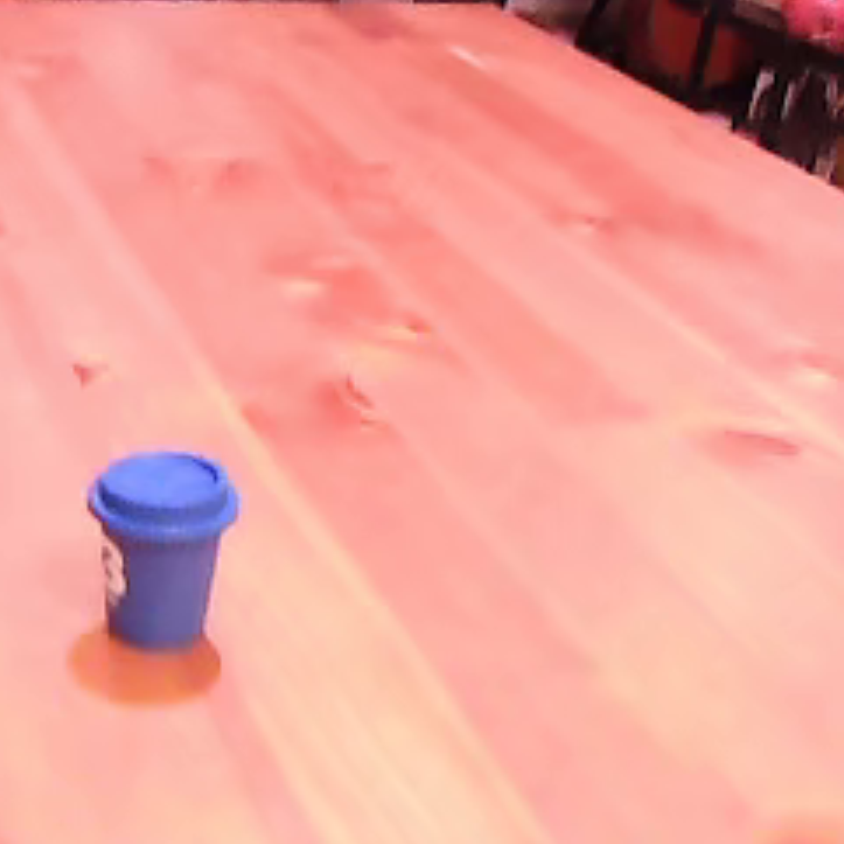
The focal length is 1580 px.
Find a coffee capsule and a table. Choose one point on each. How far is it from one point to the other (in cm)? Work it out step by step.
Coffee capsule: pixel (159, 544), depth ≈ 36.9 cm
Table: pixel (572, 471), depth ≈ 49.5 cm
Difference across the image ≈ 12.7 cm
Depth difference = 49.5 - 36.9 = 12.6 cm
Distance = √(difference across the image² + depth difference²) = √(12.7² + 12.6²) = 17.9 cm
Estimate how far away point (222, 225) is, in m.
0.664
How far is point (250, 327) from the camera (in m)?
0.574
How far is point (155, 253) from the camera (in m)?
0.629
